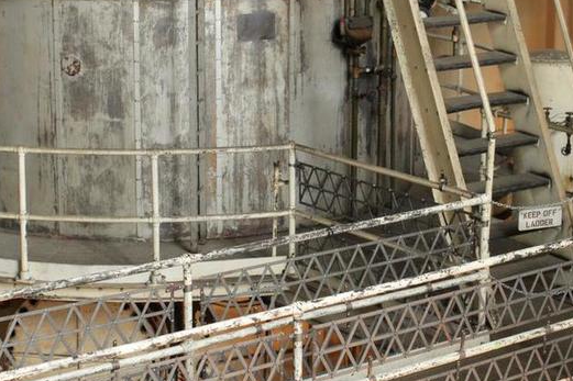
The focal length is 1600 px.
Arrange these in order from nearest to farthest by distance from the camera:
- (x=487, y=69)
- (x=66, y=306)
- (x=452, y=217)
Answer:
1. (x=66, y=306)
2. (x=452, y=217)
3. (x=487, y=69)

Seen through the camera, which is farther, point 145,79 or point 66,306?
point 145,79

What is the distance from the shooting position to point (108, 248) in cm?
1325

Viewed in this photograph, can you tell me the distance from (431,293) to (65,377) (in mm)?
4336

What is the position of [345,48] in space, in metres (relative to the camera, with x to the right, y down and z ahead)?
(0.51, -1.22, 13.68)

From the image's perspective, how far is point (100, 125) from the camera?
1316 centimetres

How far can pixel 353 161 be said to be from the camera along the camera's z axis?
11403 millimetres

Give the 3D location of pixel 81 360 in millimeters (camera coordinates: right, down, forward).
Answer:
(-1069, 891, 8438)

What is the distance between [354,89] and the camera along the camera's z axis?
13.8 m

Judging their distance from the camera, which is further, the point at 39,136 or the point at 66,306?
the point at 39,136

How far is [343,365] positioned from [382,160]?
7.92ft

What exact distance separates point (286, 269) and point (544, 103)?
134 inches

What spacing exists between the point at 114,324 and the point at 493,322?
2.57 metres

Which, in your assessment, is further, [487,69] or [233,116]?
[487,69]

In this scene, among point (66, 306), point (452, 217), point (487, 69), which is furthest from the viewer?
point (487, 69)

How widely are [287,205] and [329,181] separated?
0.53m

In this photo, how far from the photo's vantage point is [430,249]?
37.9ft

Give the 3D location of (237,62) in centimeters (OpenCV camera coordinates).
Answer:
(-41, -106, 1318)

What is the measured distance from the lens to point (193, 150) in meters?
11.9

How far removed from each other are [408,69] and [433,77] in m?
0.34

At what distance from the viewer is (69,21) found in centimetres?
1296

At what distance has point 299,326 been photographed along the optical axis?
8.73m

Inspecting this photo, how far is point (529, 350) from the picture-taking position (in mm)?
10366
